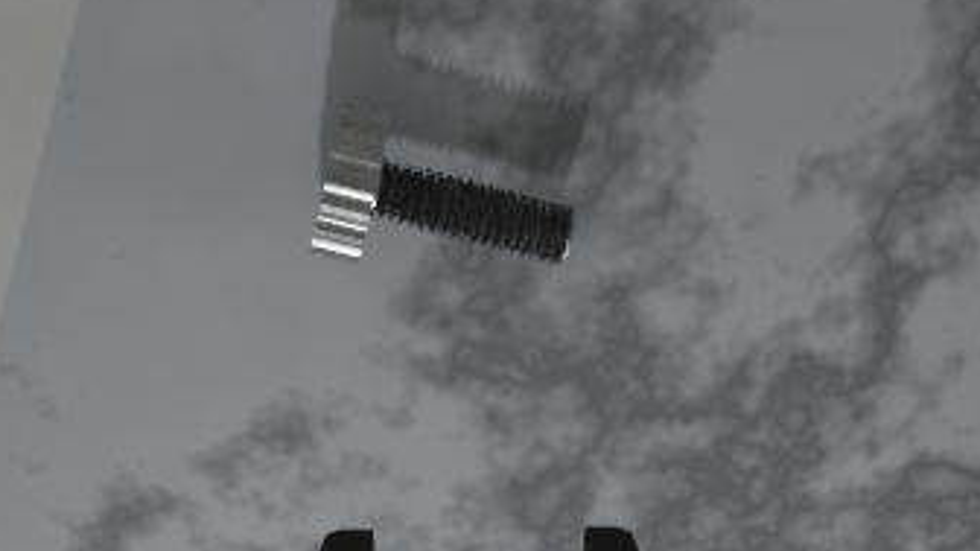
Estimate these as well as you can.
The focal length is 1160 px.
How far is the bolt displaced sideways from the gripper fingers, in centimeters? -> Left: 1.2 centimetres.
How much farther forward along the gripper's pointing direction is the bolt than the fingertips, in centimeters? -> Roughly 12.9 centimetres.
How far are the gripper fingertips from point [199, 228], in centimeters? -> Roughly 16.7 centimetres.
